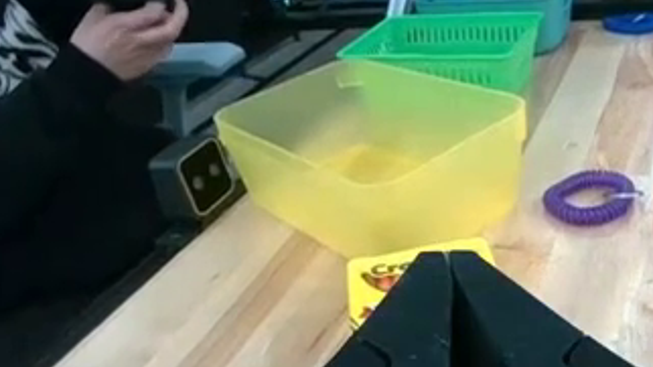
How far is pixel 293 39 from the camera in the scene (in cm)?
87.8

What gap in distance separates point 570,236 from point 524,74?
204 millimetres

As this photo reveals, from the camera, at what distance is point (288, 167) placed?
0.388 m

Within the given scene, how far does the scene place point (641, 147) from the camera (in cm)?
43.1

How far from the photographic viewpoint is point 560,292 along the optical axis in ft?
1.066

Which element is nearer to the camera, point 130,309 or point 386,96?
point 130,309

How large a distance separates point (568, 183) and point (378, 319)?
0.358 meters

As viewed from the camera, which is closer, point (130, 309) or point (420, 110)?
point (130, 309)

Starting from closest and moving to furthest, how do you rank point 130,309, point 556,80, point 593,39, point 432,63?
point 130,309 < point 432,63 < point 556,80 < point 593,39

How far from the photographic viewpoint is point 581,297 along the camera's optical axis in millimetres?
319

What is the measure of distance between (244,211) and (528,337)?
40.4 cm

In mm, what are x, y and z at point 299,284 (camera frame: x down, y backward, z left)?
(58, -379, 14)

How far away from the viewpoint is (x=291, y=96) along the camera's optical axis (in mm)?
482

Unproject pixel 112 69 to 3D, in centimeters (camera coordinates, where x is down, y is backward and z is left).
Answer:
(-9.1, -54.4, 16.8)

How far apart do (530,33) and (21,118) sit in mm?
406

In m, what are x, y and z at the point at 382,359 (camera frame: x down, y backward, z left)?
(0.018, -0.068, -0.006)

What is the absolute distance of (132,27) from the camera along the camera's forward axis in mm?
531

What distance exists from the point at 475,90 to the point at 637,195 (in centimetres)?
11.8

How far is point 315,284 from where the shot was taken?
1.234 feet

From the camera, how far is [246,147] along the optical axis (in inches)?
16.68

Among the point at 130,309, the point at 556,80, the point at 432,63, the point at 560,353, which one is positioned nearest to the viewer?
the point at 560,353

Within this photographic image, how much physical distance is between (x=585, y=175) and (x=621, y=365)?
36.9 cm

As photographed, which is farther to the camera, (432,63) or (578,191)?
(432,63)
